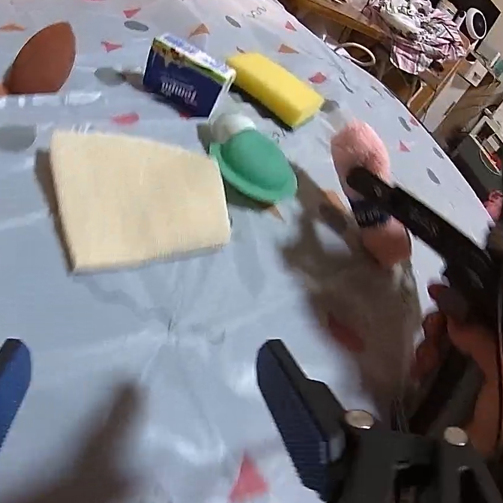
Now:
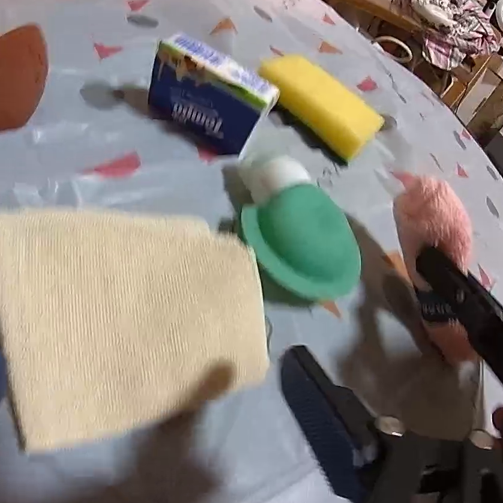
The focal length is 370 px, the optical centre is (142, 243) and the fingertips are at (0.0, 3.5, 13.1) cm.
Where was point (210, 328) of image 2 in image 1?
[191, 204]
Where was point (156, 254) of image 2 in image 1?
[157, 160]
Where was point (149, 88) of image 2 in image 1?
[144, 72]
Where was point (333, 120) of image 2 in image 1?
[279, 97]
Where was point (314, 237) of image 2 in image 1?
[259, 160]
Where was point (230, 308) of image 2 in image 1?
[203, 194]
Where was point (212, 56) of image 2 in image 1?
[190, 49]
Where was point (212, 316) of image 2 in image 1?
[192, 197]
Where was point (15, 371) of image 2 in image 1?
[68, 222]
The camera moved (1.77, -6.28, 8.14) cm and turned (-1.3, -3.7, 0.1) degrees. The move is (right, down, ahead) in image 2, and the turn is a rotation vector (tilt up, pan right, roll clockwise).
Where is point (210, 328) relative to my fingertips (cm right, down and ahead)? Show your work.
Match in image 1: (191, 204)
Lens distortion: small
With the camera's turn undone = (191, 204) rotated by (1.3, 3.7, -0.1) degrees = (216, 195)
Shift in y = 195 − 328 = -133 px
Pixels from centre = 195 − 243 = -48 px
Depth = (focal length × move down − pixels from centre × move ahead) / shift = (370 × (-6.28) − (-48) × 8.14) / (-133) = (-2323.6 − (-390.72)) / (-133) = -1932.88 / (-133) = 14.5 cm
Right of the camera = (x − centre x) × depth / focal length = (210 − 142) × 14.5 / 370 = 2.7 cm
Down from the camera = (y − centre y) × depth / focal length = (328 − 243) × 14.5 / 370 = 3.3 cm
From the fingertips = (right, down, depth) − fingertips = (2.7, 3.3, 14.5) − (0.0, 3.5, 13.1) = (2.7, -0.2, 1.4) cm
Between the fingers? maybe
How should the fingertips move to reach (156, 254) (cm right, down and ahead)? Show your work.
Match in image 1: (157, 160)
Lens distortion: small
With the camera's turn undone = (157, 160) rotated by (1.3, 3.7, -0.1) degrees = (181, 151)
Shift in y = 151 − 254 = -103 px
Pixels from centre = 151 − 243 = -92 px
Depth = (focal length × move down − pixels from centre × move ahead) / shift = (370 × (-6.28) − (-92) × 8.14) / (-103) = (-2323.6 − (-748.88)) / (-103) = -1574.72 / (-103) = 15.3 cm
Right of the camera = (x − centre x) × depth / focal length = (156 − 142) × 15.3 / 370 = 0.6 cm
Down from the camera = (y − centre y) × depth / focal length = (254 − 243) × 15.3 / 370 = 0.5 cm
From the fingertips = (right, down, depth) − fingertips = (0.6, 0.5, 15.3) − (0.0, 3.5, 13.1) = (0.6, -3.0, 2.2) cm
Between the fingers? no
